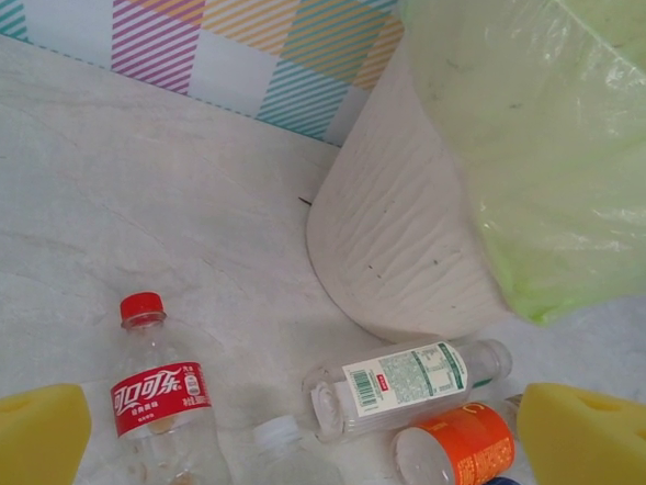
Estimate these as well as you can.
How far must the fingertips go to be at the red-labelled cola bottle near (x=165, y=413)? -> 202 mm
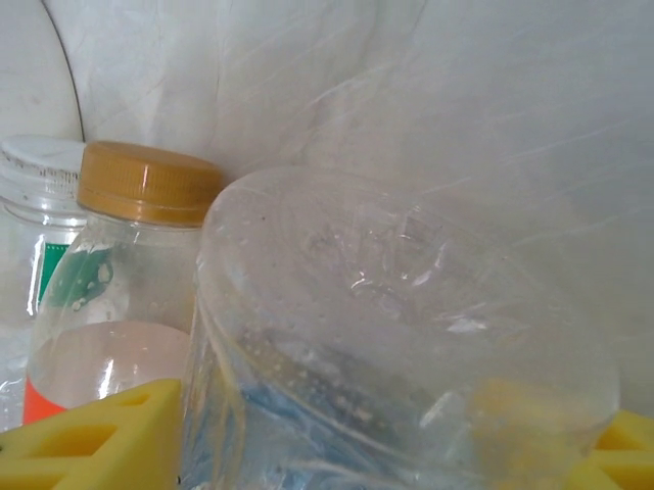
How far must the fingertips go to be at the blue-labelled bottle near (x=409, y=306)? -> 30 mm
